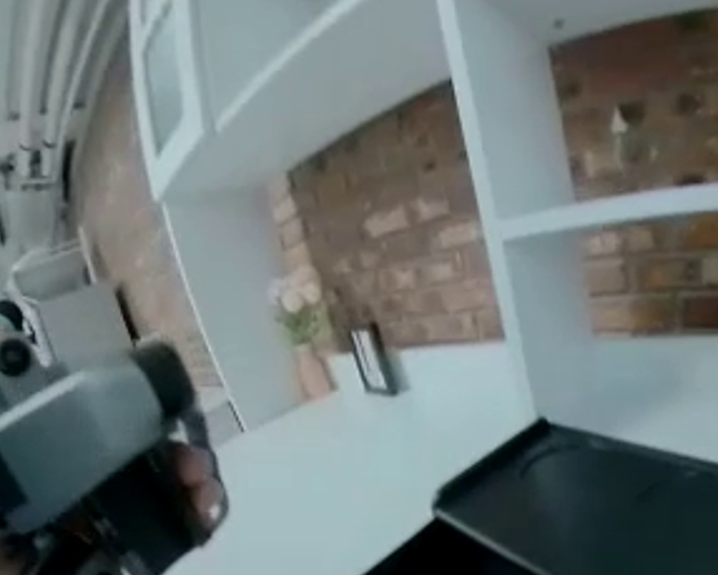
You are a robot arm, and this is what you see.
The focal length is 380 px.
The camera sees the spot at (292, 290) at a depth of 94.6 cm.
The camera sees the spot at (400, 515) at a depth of 38.5 cm.
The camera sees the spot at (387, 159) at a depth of 82.3 cm.
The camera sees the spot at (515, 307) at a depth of 31.8 cm.
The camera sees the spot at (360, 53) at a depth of 50.5 cm.
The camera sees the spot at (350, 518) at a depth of 42.0 cm.
